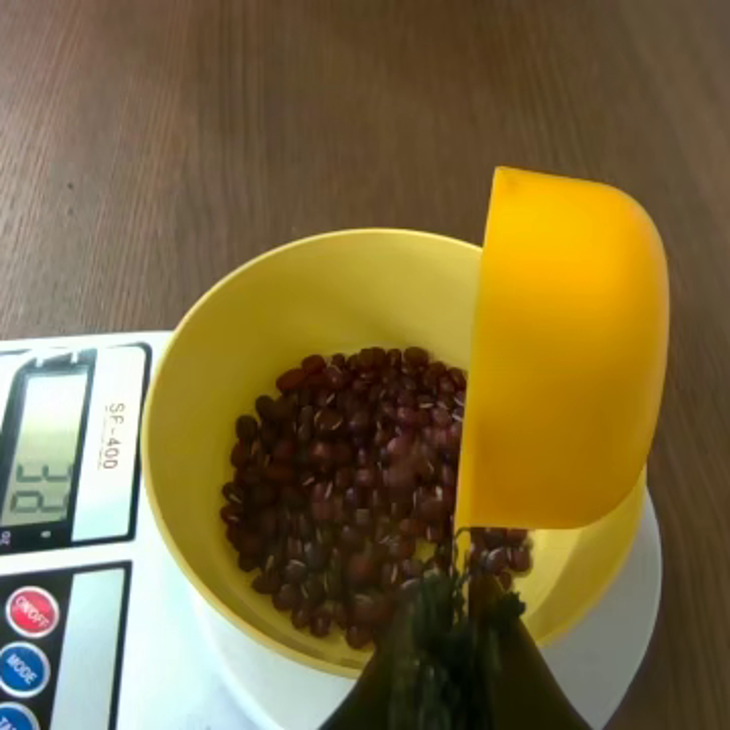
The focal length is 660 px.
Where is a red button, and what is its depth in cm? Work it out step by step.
Location: (31, 605)
Opposite edges: (7, 612), (57, 612)
Size in the image = 57 − 7 = 50 px
True size ≈ 1.3 cm
Depth = focal length × true size / size in the image = 660 × 1.3 / 50 = 17.2 cm
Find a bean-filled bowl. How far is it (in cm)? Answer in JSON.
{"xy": [355, 293], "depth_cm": 19.6}
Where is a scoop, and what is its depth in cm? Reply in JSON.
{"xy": [572, 307], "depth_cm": 11.0}
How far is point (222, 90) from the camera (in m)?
0.33
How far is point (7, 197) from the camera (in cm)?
26.4
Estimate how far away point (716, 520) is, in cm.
26.3
